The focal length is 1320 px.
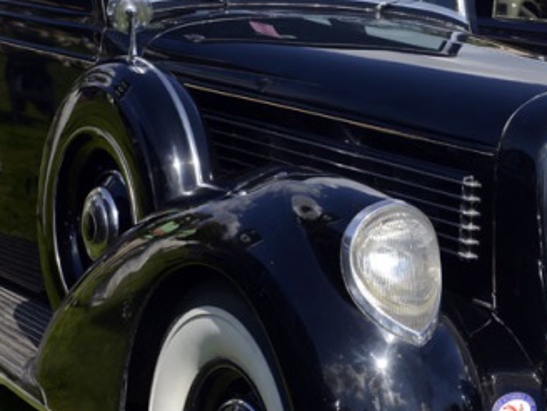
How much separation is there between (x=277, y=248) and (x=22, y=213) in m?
1.96

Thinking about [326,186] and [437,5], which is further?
[437,5]

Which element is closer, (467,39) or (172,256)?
(172,256)

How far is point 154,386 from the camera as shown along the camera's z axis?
326 centimetres

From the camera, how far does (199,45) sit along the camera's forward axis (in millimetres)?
3882

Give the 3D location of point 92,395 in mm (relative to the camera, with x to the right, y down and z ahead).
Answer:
(-453, 475, 3348)

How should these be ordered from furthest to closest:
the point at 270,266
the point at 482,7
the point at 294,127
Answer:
1. the point at 482,7
2. the point at 294,127
3. the point at 270,266

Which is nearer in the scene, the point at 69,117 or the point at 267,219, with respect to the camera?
the point at 267,219

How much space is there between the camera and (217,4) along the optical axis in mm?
4159

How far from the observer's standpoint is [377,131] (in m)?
3.32

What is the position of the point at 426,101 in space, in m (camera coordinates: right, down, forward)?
(0.38, -0.26, 3.26)

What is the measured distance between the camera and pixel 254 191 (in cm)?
307

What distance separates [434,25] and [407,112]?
1.17m

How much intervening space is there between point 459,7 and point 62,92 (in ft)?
4.61

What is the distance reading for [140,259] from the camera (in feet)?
10.4

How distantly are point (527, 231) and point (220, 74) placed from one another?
1139mm

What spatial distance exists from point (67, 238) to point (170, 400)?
1.04m

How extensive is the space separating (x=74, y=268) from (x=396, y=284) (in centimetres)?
159

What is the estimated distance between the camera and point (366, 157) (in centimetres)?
335

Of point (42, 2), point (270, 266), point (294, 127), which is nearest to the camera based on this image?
point (270, 266)

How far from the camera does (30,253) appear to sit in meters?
4.58

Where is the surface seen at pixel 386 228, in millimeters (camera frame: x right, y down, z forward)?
(239, 48, 2797)

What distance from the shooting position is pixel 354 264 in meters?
2.76
